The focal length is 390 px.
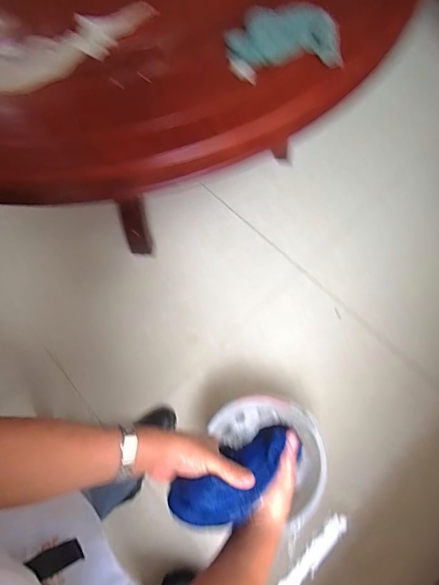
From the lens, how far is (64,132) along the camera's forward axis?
2.227 feet

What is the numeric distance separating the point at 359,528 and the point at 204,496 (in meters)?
0.97

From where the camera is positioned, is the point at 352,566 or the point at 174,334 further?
the point at 174,334

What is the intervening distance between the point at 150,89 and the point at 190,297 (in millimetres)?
835

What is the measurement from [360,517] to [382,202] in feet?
3.68

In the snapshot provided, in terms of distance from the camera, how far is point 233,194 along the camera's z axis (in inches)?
56.94

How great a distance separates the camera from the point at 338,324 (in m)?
1.29

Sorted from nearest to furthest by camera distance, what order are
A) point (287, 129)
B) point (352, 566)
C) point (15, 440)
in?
point (15, 440) → point (287, 129) → point (352, 566)

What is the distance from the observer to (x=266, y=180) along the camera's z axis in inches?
56.94

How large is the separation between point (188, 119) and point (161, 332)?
3.008ft

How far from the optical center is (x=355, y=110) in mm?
1445

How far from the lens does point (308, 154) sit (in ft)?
4.65

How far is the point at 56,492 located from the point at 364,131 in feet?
5.07

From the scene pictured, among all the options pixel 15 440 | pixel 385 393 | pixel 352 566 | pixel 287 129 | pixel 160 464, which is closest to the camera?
pixel 15 440

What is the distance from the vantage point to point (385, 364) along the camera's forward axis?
129.2cm

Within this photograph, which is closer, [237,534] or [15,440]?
[15,440]

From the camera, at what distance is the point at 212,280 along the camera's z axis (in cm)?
141.5

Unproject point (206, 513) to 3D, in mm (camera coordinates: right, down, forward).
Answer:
(-14, 259, 459)

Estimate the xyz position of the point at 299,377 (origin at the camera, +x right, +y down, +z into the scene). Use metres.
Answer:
(0.271, 0.286, 1.310)

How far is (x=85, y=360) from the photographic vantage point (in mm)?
1461

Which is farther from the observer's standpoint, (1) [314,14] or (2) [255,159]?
(2) [255,159]

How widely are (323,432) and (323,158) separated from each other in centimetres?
97.0

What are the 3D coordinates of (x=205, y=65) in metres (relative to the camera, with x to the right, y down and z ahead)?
(-0.026, -0.421, 0.710)
